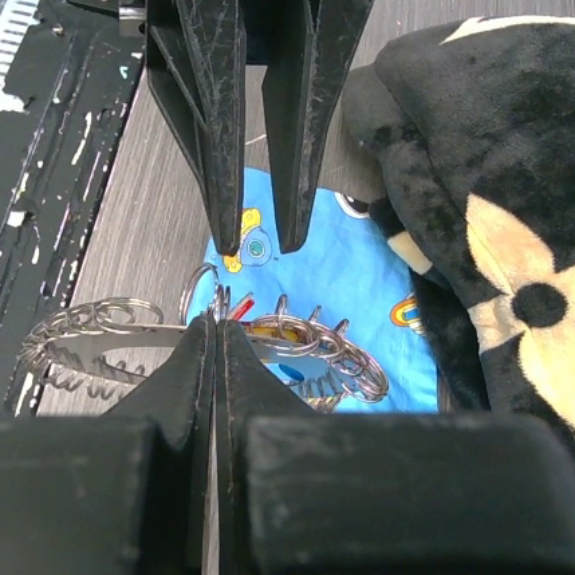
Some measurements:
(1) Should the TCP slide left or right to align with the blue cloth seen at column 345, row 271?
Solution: Right
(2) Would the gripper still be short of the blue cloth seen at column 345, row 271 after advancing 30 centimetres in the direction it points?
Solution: No
